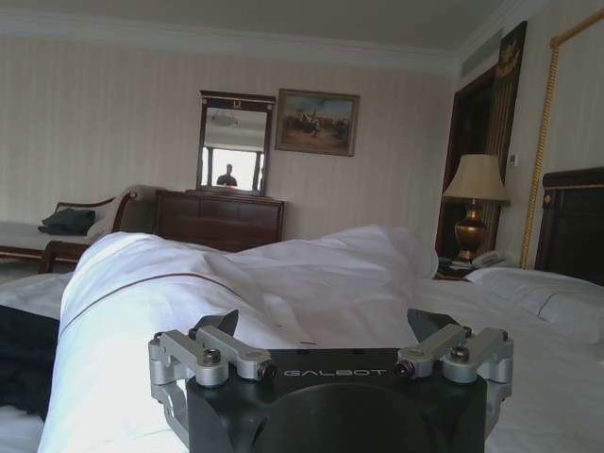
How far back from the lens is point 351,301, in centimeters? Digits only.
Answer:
79.7
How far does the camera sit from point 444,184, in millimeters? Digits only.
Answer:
3644
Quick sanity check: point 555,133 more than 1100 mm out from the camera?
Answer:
Yes
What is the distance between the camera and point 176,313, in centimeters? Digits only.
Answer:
35.4
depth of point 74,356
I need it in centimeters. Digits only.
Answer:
36.7
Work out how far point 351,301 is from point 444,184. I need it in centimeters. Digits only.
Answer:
318.0
